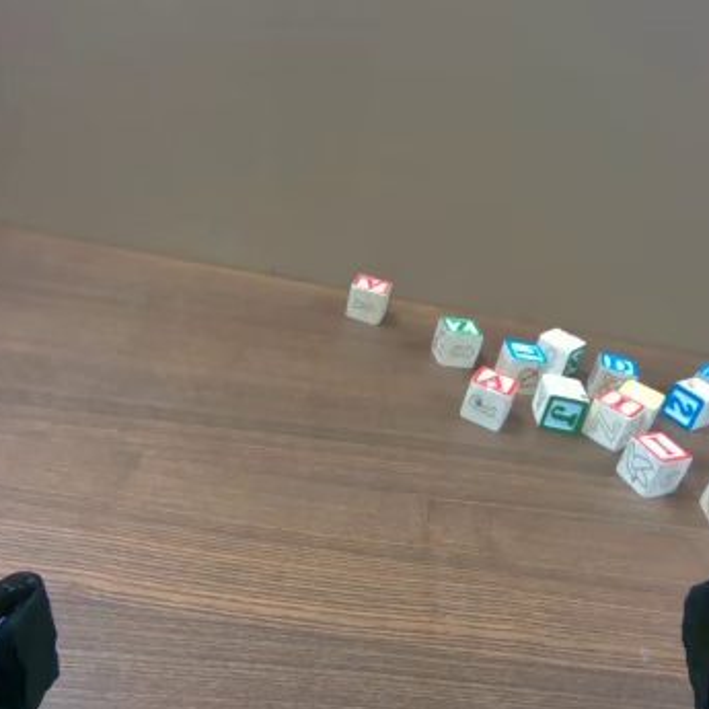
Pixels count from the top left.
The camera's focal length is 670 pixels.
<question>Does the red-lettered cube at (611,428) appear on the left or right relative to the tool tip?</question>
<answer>right</answer>
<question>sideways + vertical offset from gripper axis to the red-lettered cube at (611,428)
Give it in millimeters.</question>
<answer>right by 160 mm, then down by 170 mm</answer>
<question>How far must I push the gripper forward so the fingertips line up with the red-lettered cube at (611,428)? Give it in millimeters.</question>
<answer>334 mm</answer>
